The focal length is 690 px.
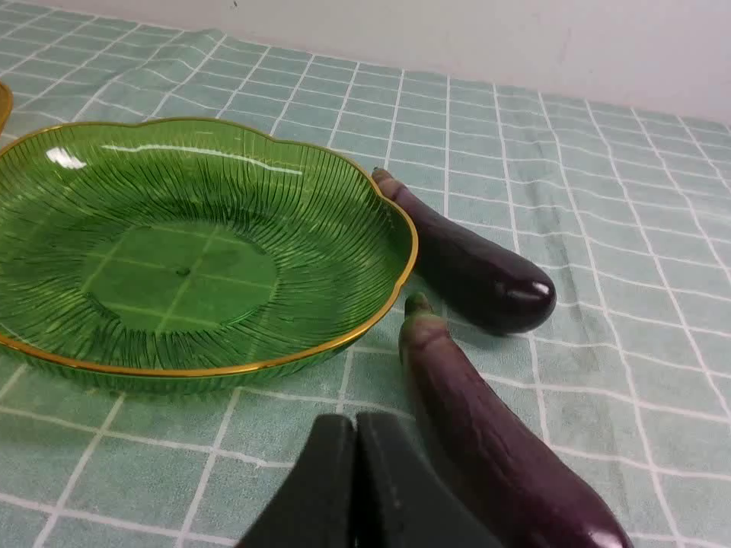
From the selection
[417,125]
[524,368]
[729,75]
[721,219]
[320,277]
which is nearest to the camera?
[524,368]

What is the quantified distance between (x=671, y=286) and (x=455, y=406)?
23.9cm

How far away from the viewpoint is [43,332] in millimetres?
323

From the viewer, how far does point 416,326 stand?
321 millimetres

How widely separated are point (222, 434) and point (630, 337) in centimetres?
23.6

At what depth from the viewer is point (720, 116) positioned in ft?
2.415

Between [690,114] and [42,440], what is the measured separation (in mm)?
697

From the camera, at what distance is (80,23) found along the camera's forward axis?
2.337 ft

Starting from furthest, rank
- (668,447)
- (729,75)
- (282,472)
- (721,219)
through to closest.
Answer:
(729,75), (721,219), (668,447), (282,472)

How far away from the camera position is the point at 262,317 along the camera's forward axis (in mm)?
360

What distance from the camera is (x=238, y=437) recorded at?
11.45 inches

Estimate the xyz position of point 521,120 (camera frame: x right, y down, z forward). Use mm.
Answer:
(146, -144, 660)

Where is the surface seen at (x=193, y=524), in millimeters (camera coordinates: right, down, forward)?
(-64, 93, 253)

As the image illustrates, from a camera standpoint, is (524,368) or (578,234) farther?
(578,234)

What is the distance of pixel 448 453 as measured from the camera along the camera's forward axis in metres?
0.263

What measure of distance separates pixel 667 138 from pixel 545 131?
123mm

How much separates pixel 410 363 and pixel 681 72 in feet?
1.830

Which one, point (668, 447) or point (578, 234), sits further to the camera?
point (578, 234)

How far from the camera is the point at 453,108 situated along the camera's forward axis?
665 millimetres

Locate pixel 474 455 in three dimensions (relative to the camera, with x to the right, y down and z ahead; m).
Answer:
(0.040, 0.066, 0.254)

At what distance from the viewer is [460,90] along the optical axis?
71.0 centimetres

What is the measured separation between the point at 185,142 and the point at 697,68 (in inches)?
20.92
